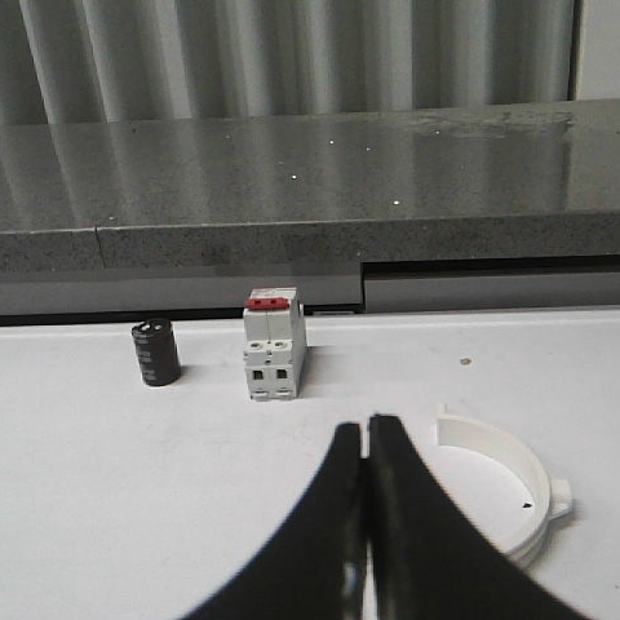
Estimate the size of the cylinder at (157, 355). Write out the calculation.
Physical size ~ 5.3 cm
Edge pixels: (149, 319), (164, 385)
Size in pixels = sqrt((164 - 149)**2 + (385 - 319)**2) = 68 px
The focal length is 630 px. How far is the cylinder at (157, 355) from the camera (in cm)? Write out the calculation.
Depth = focal length * physical size / size in pixels = 630 * 5.3 / 68 = 49.1 cm
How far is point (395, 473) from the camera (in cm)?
9.2
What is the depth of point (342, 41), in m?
1.042
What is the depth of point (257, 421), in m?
0.453
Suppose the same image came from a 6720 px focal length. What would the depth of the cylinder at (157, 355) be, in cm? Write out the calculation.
Depth = focal length * physical size / size in pixels = 6720 * 5.3 / 68 = 523.8 cm
